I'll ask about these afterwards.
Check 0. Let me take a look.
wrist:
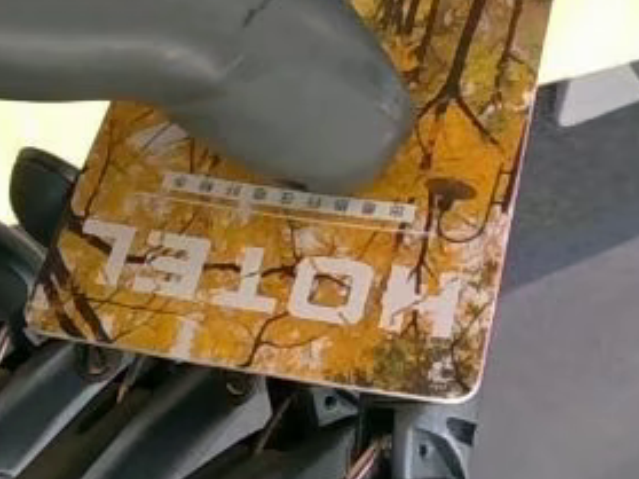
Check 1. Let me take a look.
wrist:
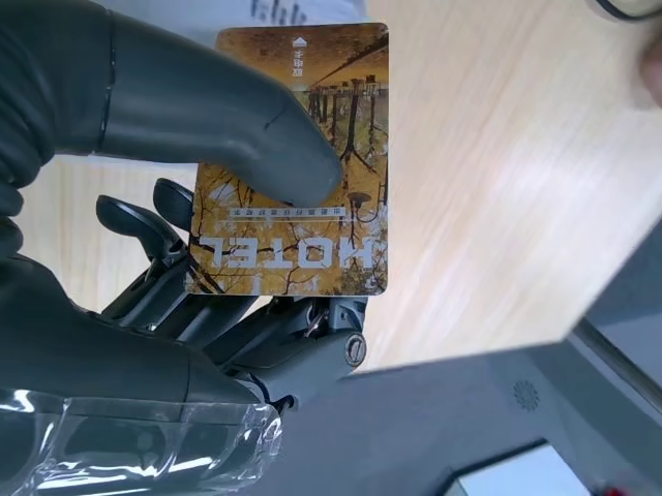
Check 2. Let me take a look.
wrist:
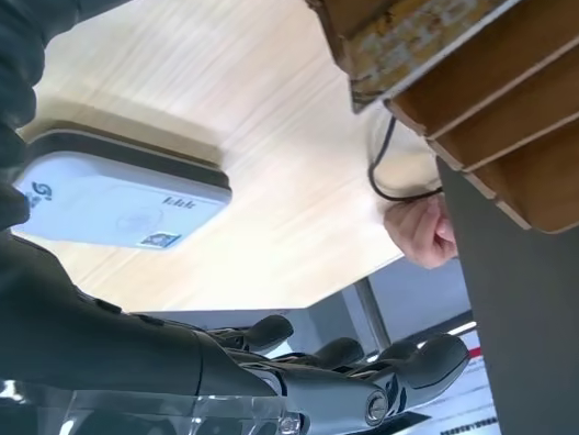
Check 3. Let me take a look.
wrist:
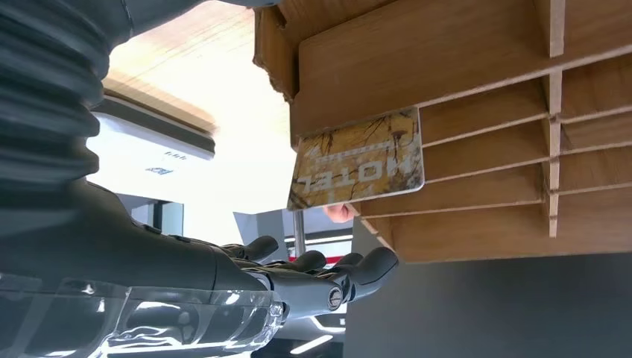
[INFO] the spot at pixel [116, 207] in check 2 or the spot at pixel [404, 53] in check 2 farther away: the spot at pixel [116, 207] in check 2
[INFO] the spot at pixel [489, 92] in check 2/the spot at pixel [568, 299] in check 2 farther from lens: the spot at pixel [568, 299] in check 2
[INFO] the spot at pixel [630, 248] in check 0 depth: 2132 mm
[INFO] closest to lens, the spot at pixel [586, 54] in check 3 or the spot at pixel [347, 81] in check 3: the spot at pixel [586, 54] in check 3
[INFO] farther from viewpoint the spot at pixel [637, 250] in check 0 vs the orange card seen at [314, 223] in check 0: the spot at pixel [637, 250] in check 0
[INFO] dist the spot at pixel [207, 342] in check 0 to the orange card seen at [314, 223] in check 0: 19 mm
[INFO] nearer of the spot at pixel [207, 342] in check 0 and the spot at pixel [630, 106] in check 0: the spot at pixel [207, 342] in check 0
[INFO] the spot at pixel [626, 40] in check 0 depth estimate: 435 mm
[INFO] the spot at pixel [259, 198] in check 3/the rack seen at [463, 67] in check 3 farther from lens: the spot at pixel [259, 198] in check 3
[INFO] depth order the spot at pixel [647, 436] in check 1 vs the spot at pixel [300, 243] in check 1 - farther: the spot at pixel [647, 436] in check 1
